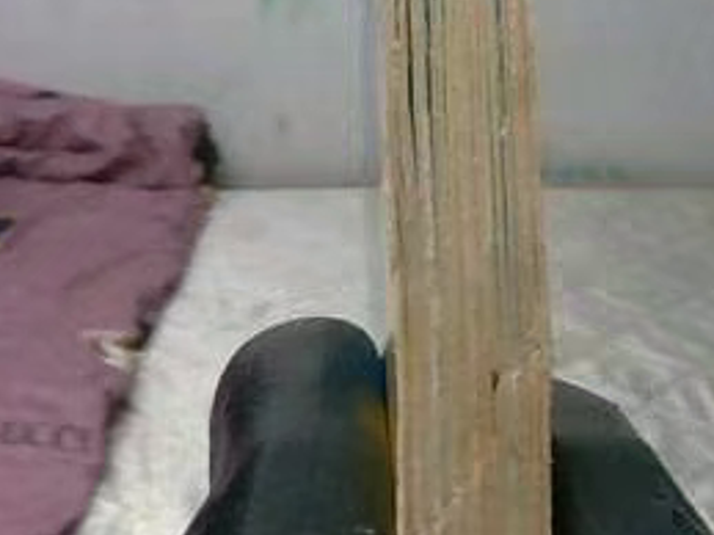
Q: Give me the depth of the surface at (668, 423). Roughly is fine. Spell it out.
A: Ninety centimetres.
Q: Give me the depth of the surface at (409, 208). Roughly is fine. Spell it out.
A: Seven centimetres.
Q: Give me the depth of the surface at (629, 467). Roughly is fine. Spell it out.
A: Seven centimetres.
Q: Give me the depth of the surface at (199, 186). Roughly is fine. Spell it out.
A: One hundred thirty-seven centimetres.
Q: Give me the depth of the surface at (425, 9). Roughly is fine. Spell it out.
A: Seven centimetres.
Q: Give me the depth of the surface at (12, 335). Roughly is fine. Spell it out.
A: One hundred centimetres.
